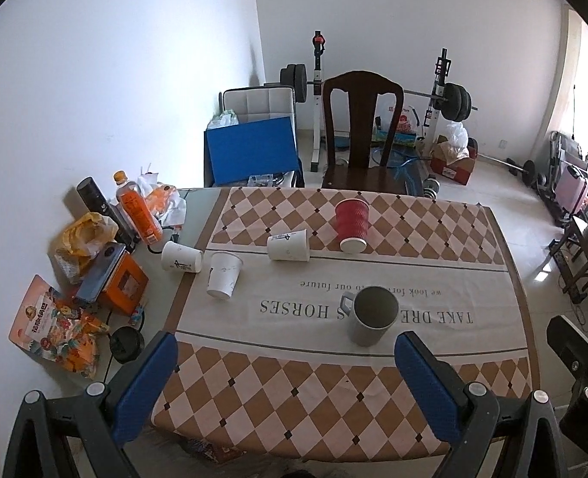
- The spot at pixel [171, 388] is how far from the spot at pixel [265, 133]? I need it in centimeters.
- About 118.8 centimeters apart.
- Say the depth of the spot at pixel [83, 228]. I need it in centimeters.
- It's roughly 48.6 centimeters from the lens.
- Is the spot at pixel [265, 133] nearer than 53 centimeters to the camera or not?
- Nope
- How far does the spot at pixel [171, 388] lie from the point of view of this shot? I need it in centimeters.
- 42.7 centimeters or so.
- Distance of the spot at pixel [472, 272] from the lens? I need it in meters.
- Close to 0.576 meters.
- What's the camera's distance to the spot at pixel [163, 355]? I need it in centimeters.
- 9.1 centimeters from the camera.
